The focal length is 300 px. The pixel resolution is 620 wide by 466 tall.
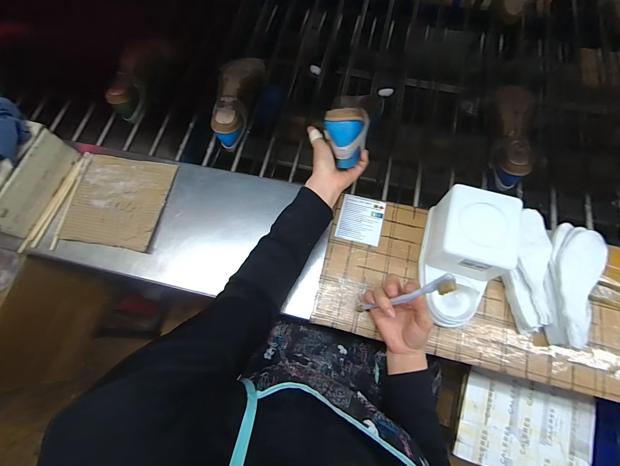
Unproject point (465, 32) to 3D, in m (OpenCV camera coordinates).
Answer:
(0.404, -0.519, 0.772)

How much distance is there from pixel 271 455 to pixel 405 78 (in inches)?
37.74

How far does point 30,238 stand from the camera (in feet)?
1.817

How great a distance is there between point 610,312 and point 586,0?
79.2 centimetres

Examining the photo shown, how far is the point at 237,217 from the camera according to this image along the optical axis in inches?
21.60

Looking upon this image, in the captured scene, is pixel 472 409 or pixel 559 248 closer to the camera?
pixel 559 248

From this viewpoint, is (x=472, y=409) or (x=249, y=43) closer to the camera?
(x=472, y=409)

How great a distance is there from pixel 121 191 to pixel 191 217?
0.150 metres

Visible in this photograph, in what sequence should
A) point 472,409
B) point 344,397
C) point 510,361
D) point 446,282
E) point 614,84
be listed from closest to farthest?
point 344,397, point 446,282, point 510,361, point 472,409, point 614,84

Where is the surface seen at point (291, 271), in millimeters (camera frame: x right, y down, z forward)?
(-29, 59, 451)

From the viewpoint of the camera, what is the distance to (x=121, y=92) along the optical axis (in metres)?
0.665

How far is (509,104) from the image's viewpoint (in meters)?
0.598

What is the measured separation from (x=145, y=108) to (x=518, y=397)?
1.068 meters

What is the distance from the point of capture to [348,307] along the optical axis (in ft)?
1.576

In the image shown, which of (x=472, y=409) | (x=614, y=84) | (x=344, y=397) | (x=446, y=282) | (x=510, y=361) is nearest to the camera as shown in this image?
(x=344, y=397)

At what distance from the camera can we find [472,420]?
0.638 metres

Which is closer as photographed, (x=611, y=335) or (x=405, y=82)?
(x=611, y=335)

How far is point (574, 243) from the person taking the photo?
1.498 ft

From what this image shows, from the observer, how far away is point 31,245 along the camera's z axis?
55.1 centimetres

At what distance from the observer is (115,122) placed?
2.266ft

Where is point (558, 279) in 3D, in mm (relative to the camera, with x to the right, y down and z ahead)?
(375, 70, 449)

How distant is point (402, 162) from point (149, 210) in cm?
72.1

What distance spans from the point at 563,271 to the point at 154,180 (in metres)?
0.714
